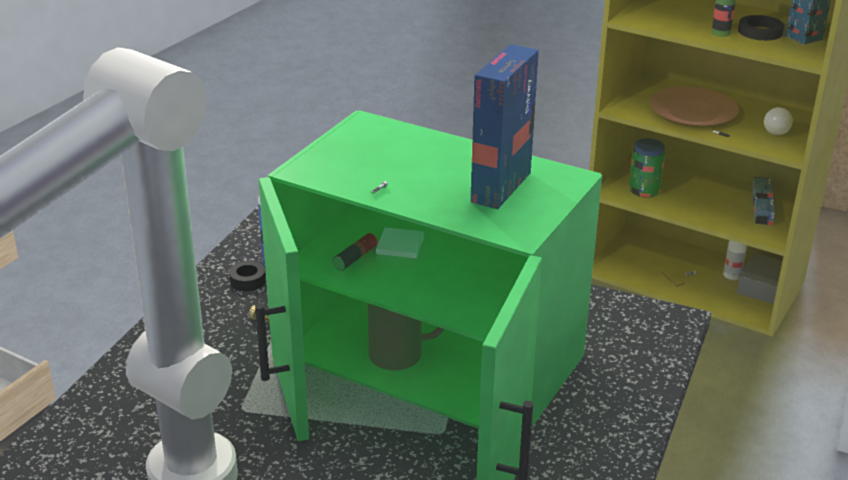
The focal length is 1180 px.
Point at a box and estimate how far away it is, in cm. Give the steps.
Position in the image: (503, 125)
Edges: (497, 209), (507, 47)
Size in the image = √((507 − 497)² + (209 − 47)²) = 162 px
Actual size ≈ 18.8 cm
Distance from the camera = focal length × actual size ÷ size in the image = 1180 × 18.8 ÷ 162 = 136.9 cm
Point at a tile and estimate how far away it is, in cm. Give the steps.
Position in the image: (400, 242)
Edges: (380, 240), (420, 244)
Size in the image = √((420 − 380)² + (244 − 240)²) = 40 px
Actual size ≈ 5.3 cm
Distance from the camera = focal length × actual size ÷ size in the image = 1180 × 5.3 ÷ 40 = 156.3 cm
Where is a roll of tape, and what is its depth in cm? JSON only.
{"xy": [247, 281], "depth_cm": 172.8}
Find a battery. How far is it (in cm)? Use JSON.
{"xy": [355, 251], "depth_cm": 153.4}
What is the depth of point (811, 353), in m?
3.161
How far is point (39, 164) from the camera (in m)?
1.067
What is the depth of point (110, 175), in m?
3.944
